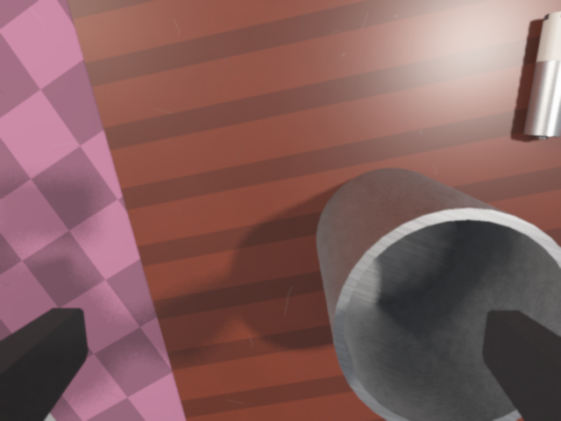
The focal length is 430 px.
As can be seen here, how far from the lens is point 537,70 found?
18.3 cm

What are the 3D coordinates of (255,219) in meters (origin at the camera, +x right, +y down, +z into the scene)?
(-0.012, 0.004, 0.208)

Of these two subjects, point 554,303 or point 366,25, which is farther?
point 366,25

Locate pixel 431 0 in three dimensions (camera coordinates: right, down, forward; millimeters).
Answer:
(65, -91, 185)

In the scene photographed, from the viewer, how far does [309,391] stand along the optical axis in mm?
228

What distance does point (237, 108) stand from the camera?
0.647ft

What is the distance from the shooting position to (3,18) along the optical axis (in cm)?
19.4

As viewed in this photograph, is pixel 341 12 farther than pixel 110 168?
No

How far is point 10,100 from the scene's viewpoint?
0.202m

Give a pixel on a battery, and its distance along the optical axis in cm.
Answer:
(546, 83), 17.9 cm

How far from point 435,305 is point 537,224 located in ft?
0.213

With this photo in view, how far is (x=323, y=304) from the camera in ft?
0.712

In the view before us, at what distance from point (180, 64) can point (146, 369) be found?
0.520 feet

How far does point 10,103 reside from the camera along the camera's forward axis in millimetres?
202

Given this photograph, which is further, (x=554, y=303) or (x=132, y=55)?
(x=132, y=55)

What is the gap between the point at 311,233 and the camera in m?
0.209

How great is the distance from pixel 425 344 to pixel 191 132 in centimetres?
13.8

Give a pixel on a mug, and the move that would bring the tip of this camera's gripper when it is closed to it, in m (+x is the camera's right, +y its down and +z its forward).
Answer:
(428, 293), offset (0.071, 0.014, 0.114)

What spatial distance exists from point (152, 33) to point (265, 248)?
4.39 inches
